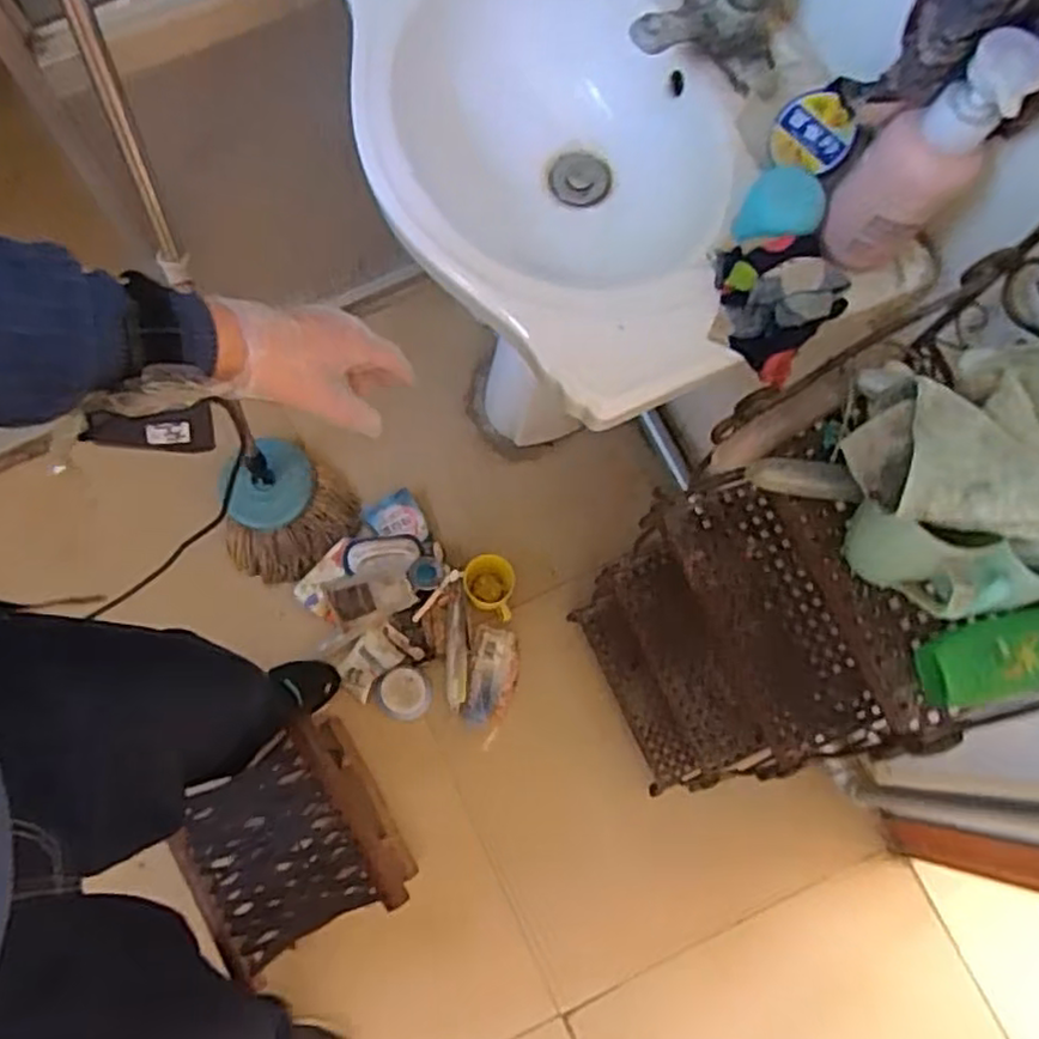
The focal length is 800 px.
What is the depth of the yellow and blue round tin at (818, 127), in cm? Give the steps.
Opposite edges: (770, 133), (857, 133)
Physical size ~ 7.6 cm
Size in the image = 857 - 770 = 87 px
Distance from the camera = focal length * physical size / size in the image = 800 * 7.6 / 87 = 69.9 cm
